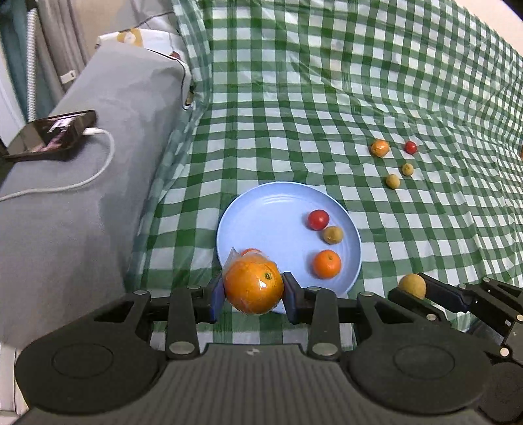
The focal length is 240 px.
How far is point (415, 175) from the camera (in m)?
0.429
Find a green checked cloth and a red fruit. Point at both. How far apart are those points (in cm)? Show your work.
Green checked cloth: at (327, 98), depth ≈ 52.8 cm
Red fruit: at (318, 220), depth ≈ 33.5 cm
Offset in the image plane ≈ 30.9 cm
Depth offset = 52.8 - 33.5 = 19.3 cm
Total distance = sqrt(offset in the image plane^2 + depth offset^2) = sqrt(30.9^2 + 19.3^2) = 36.4 cm
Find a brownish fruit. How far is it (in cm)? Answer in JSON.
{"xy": [332, 234], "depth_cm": 32.3}
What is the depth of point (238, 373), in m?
0.050
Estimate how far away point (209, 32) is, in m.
0.438
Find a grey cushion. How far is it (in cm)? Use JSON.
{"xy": [82, 196], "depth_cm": 20.2}
